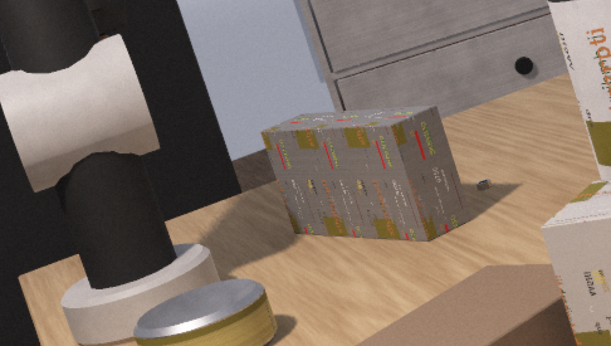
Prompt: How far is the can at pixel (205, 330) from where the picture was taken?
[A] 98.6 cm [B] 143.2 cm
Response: A

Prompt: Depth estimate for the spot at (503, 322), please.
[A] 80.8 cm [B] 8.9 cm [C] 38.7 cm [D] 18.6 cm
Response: A

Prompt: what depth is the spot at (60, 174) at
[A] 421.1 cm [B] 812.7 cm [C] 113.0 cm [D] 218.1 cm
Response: C

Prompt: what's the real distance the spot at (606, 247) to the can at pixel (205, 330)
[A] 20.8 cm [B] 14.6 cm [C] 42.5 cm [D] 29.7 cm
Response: D

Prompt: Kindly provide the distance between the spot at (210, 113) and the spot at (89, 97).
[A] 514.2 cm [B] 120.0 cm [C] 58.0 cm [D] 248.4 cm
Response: B

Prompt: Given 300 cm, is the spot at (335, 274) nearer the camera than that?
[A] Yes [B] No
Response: A

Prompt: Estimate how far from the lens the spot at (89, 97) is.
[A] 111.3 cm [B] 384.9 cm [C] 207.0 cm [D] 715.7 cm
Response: A

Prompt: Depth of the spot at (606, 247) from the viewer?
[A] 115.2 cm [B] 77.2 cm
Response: B

